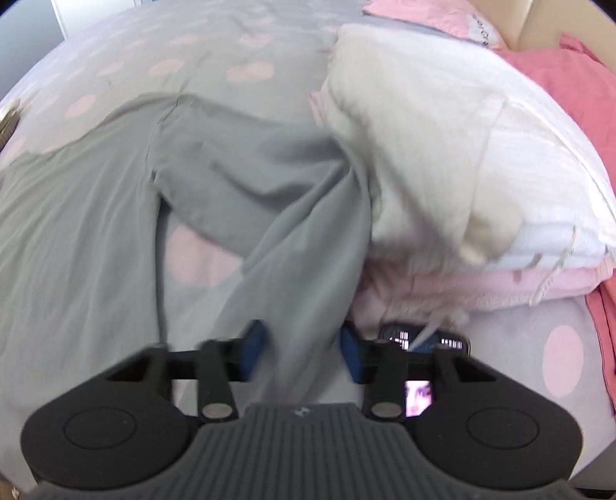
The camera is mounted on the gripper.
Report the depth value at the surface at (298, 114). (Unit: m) 0.315
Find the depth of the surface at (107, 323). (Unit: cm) 20.0
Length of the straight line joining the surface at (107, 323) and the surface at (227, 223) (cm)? 13.8
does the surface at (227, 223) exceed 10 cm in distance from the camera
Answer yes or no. Yes
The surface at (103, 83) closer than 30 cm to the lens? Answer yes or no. No
